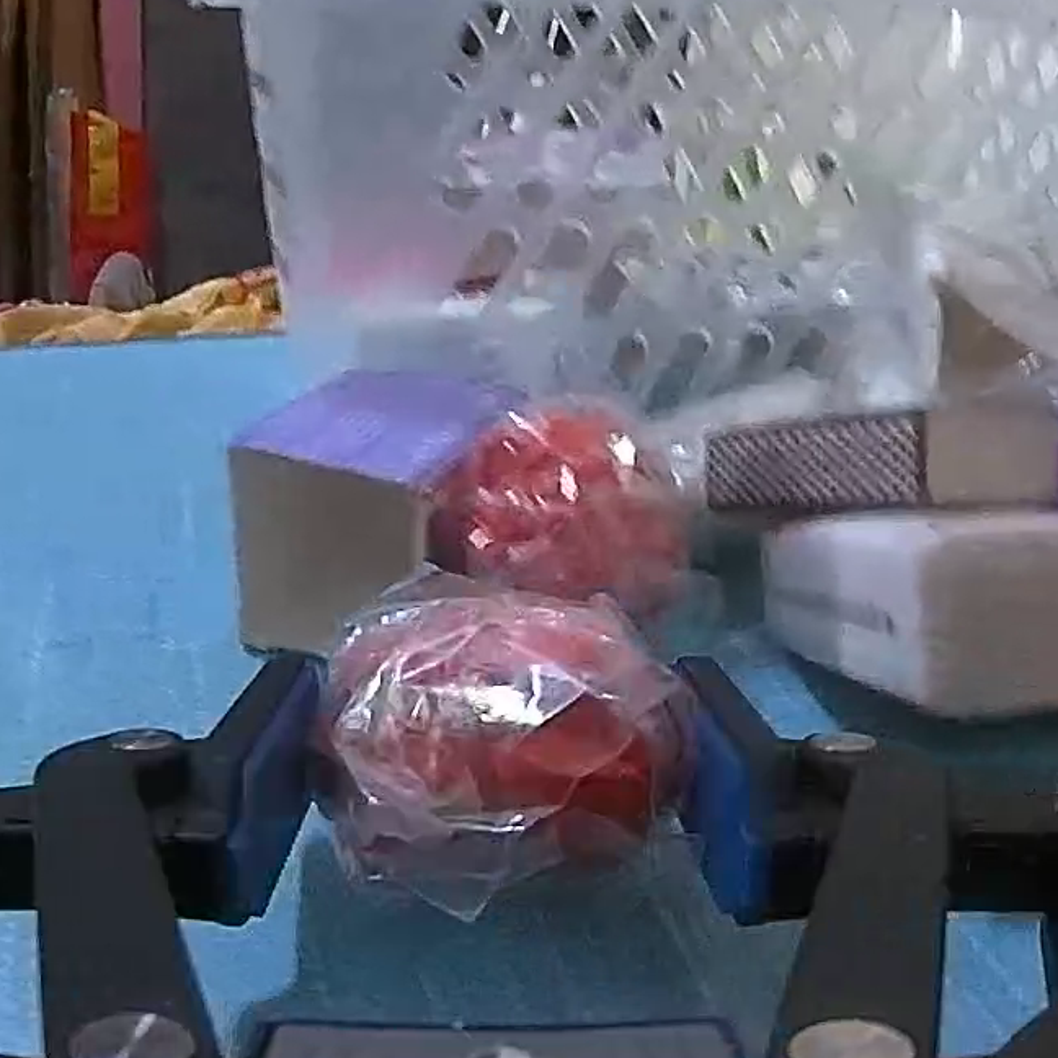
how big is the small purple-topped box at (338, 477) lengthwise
About 6.0 centimeters
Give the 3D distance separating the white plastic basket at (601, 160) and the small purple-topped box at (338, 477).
About 10.7 centimeters
